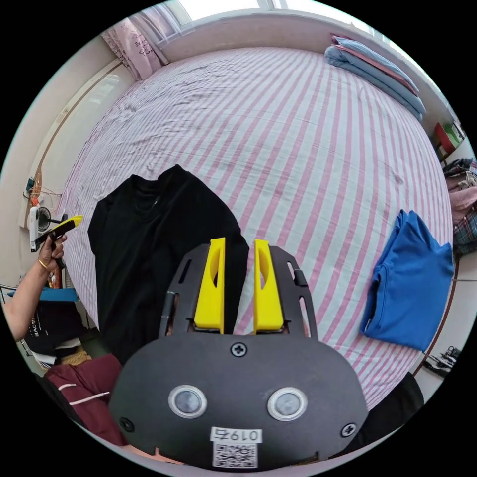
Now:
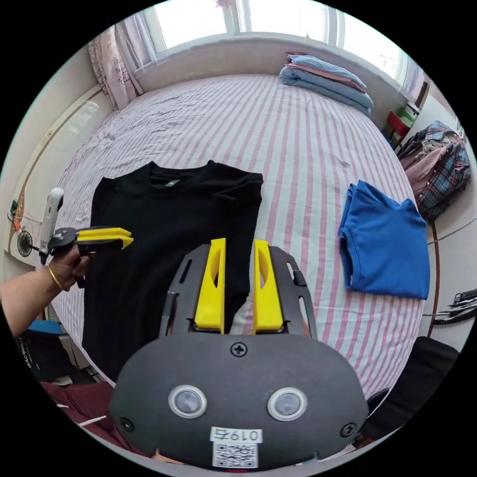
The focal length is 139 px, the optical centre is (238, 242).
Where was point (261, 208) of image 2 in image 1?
[296, 223]
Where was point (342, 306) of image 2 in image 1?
[348, 345]
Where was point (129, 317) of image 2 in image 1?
[140, 312]
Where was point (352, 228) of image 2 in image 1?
[389, 269]
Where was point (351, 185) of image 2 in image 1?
[401, 211]
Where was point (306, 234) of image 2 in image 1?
[340, 265]
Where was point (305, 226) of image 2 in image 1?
[342, 255]
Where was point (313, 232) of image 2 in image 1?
[347, 265]
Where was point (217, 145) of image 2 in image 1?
[250, 128]
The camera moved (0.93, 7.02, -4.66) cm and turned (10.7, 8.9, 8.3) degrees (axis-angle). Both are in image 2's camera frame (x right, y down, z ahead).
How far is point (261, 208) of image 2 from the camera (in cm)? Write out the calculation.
In image 1: (296, 223)
Lens distortion: small
Without the rotation = (296, 223) rotated by (-10.7, -8.9, -8.3) degrees = (270, 243)
Disparity in y = 243 - 208 = 35 px
Pixels from centre = 243 - 242 = 1 px
Depth = (focal length * move down - pixels from centre * move ahead) / disparity = (139 * 7.02 - 1 * (-4.66)) / 35 = (975.78 - (-4.66)) / 35 = 980.44 / 35 = 28.0 cm
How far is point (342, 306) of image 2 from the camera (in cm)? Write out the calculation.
In image 1: (348, 345)
Lens distortion: too large to triangulate
Estimated depth ≈ 20.6 cm
